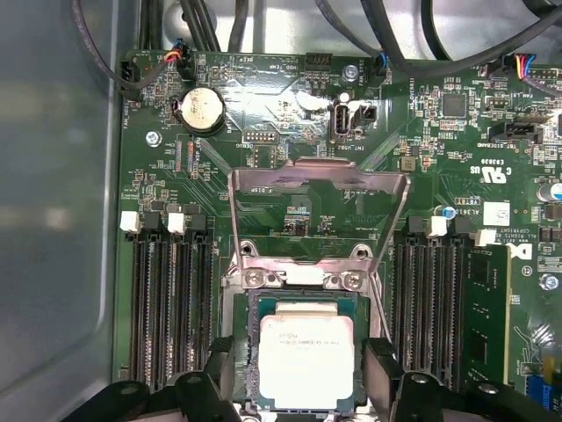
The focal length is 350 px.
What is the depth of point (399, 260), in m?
0.167
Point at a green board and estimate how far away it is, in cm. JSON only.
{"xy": [428, 134], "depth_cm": 17.1}
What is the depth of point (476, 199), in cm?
17.1
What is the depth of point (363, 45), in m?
0.135
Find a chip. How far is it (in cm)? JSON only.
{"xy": [453, 101], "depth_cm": 17.1}
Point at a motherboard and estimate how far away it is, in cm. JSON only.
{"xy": [392, 200], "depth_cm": 17.0}
